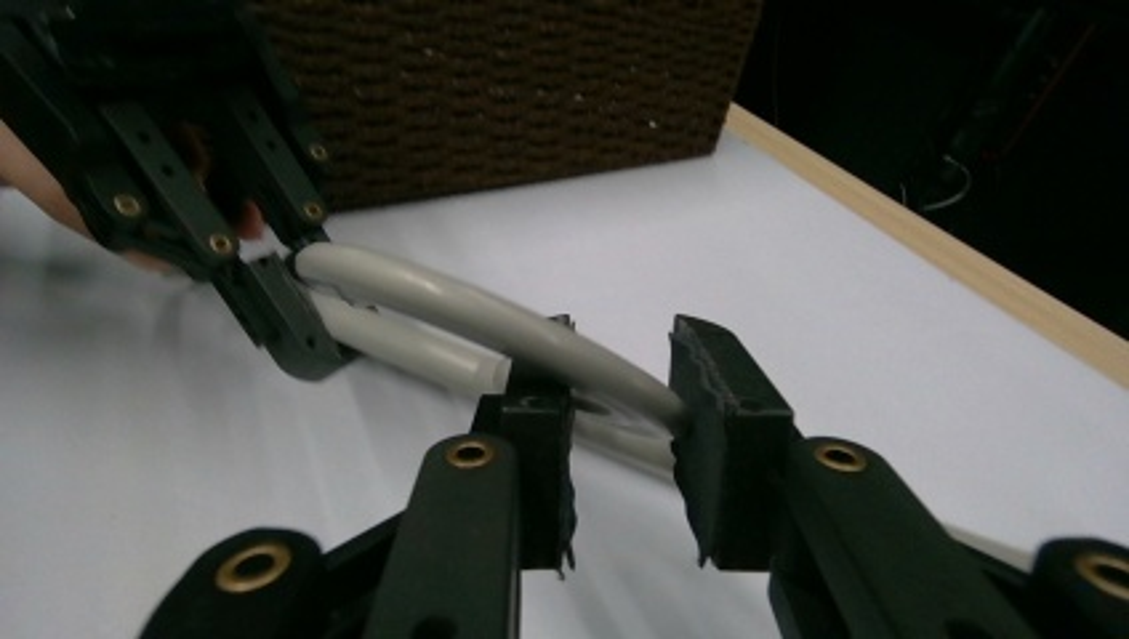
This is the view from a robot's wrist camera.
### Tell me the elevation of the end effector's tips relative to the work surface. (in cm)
12.5

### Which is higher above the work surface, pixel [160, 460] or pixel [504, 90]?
pixel [504, 90]

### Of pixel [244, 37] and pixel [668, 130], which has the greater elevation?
pixel [244, 37]

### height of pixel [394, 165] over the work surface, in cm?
3.2

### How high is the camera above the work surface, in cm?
20.5

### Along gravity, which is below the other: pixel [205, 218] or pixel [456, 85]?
pixel [456, 85]

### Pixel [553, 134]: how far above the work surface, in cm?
3.8

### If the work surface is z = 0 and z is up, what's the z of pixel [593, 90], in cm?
6.4

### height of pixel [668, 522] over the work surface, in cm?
0.0

